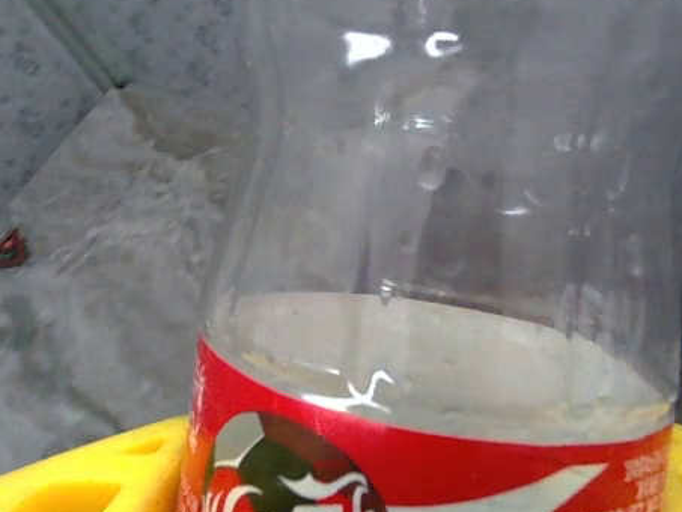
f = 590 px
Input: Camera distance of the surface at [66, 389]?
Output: 62.4 cm
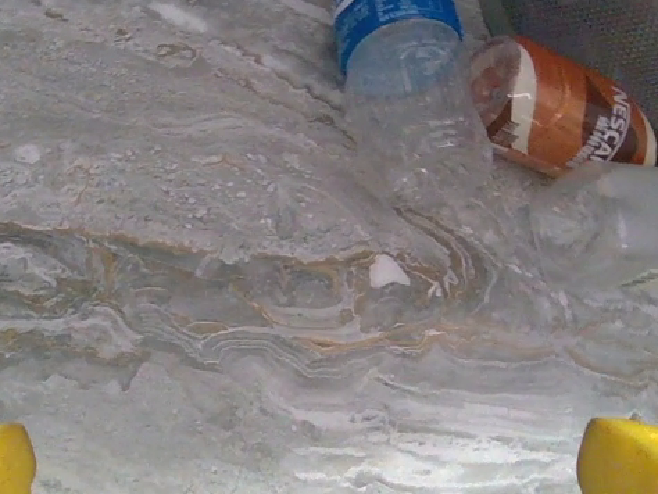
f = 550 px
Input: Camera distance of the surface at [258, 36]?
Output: 30.7 cm
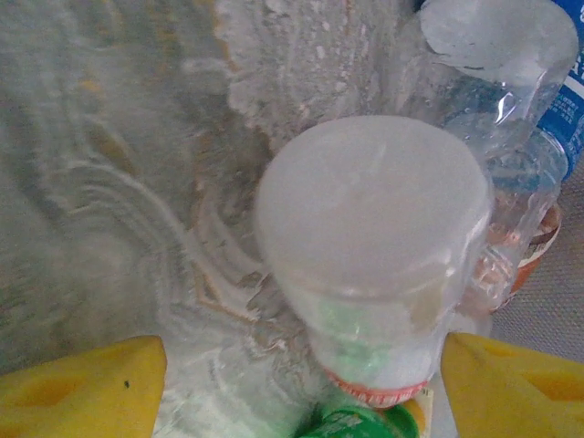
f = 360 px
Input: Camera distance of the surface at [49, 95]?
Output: 6.5 cm
